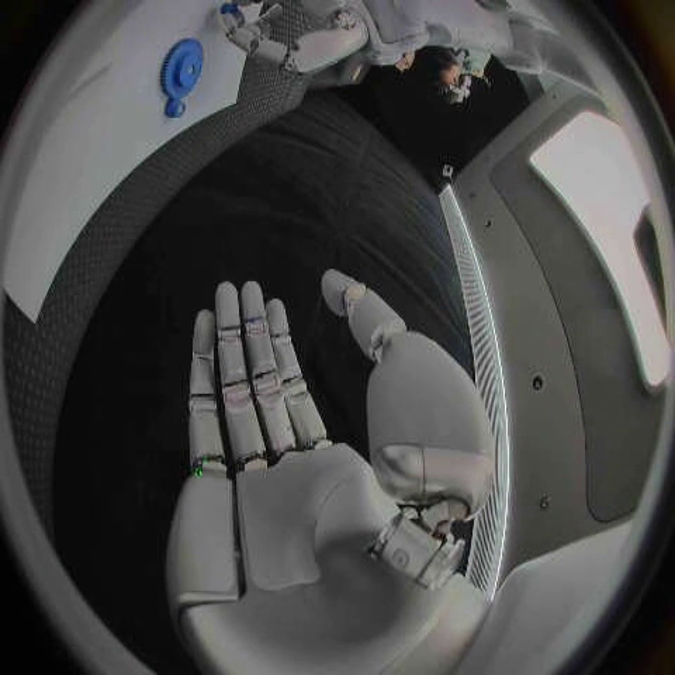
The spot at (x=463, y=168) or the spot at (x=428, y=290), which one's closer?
the spot at (x=428, y=290)

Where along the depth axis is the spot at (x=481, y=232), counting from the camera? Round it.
approx. 1.8 m

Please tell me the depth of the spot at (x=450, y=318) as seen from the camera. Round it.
approx. 1.5 m

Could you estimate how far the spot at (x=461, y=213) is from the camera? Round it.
approx. 2.1 m

